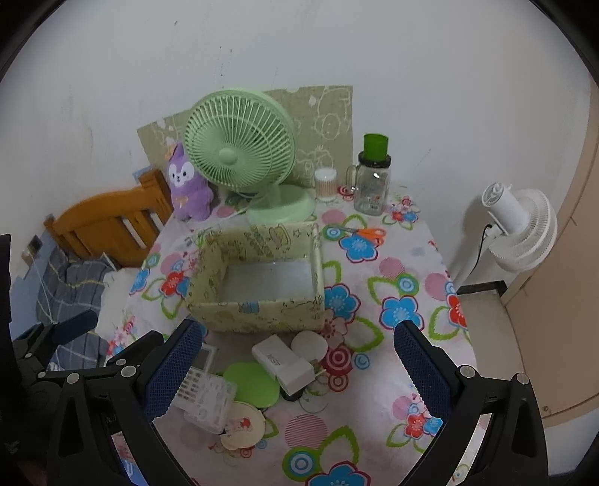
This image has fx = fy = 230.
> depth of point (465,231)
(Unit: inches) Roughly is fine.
That's 29 inches.
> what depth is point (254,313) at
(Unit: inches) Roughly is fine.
Its depth is about 12 inches.
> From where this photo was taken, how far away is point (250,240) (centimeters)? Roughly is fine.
Roughly 41 centimeters.
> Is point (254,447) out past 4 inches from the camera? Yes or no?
Yes
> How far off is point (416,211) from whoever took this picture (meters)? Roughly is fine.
Maybe 0.52 meters.
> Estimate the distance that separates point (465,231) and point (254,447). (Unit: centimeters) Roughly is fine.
That's roughly 95 centimeters.
